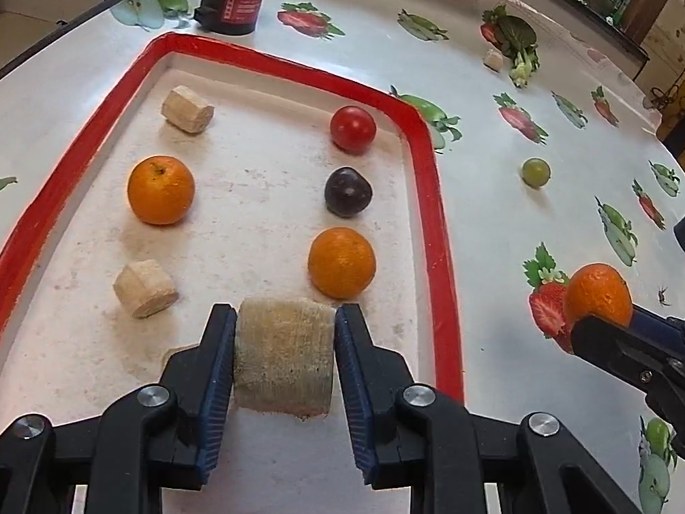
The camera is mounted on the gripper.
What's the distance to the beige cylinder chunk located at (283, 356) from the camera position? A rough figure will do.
11cm

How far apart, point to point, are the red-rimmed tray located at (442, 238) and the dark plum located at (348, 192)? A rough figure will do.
6cm

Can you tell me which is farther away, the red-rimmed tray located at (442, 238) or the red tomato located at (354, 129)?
The red tomato

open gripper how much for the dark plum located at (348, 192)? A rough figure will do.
3cm

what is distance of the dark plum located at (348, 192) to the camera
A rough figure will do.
24cm

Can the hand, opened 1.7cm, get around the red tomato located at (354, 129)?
No

